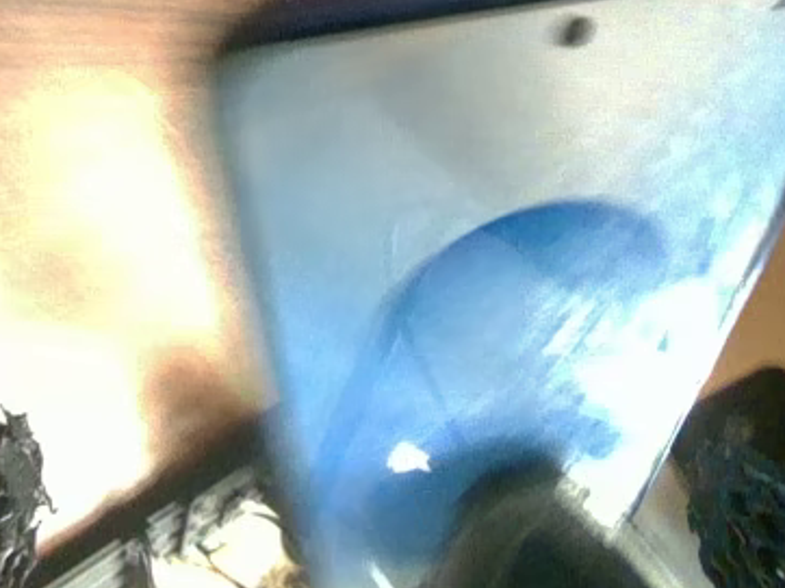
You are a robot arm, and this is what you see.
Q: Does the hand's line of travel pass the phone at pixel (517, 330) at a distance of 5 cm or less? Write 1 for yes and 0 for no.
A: 1
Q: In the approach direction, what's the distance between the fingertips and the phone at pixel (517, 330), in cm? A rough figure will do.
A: 2 cm or so.
